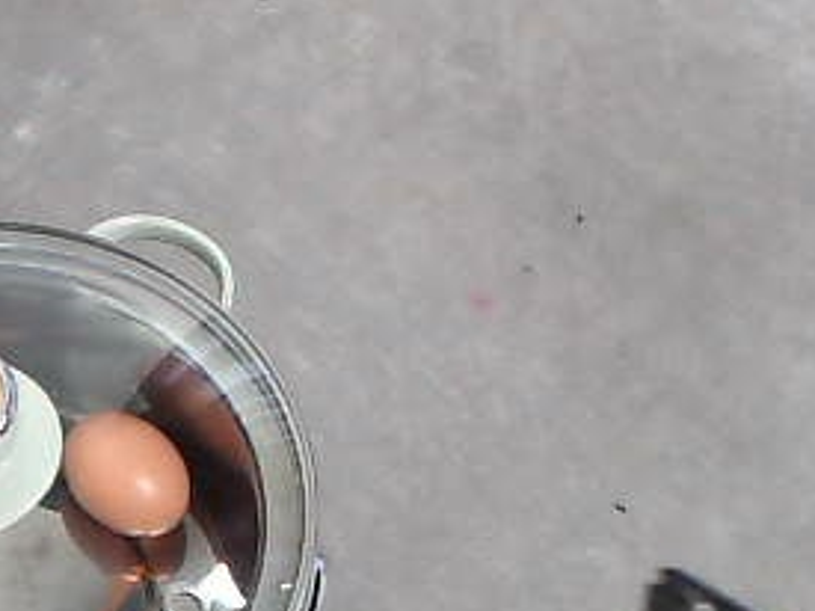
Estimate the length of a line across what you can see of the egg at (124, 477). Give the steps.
True size ≈ 4.2 cm
Edge pixels: (100, 519), (155, 428)
Apparent size = √((155 - 100)² + (519 - 428)²) = 106 px
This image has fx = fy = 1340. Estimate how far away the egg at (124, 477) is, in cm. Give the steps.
Distance = focal length · true size / apparent size = 1340 · 4.2 / 106 = 53.1 cm
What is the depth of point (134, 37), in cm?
80.1
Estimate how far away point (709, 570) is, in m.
0.625
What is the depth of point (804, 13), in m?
0.882
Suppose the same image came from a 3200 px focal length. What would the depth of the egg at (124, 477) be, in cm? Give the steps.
Distance = focal length · true size / apparent size = 3200 · 4.2 / 106 = 126.8 cm
